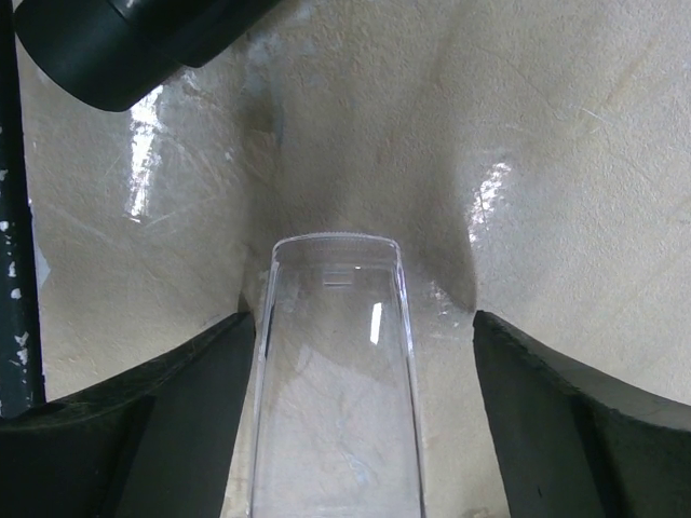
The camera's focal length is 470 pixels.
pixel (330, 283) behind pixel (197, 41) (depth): 58 millimeters
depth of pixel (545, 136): 124 millimeters
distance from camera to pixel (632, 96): 119 millimeters
